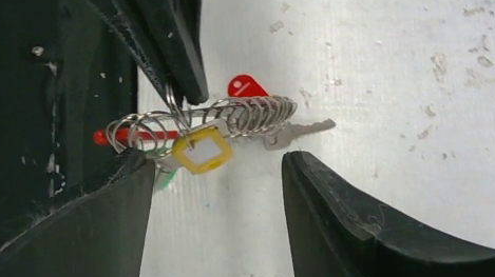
### State the lateral offset of the yellow-tagged key with respect to the gripper tips. In centimeters, please. Leave out the unit. Positive means right.
-0.7

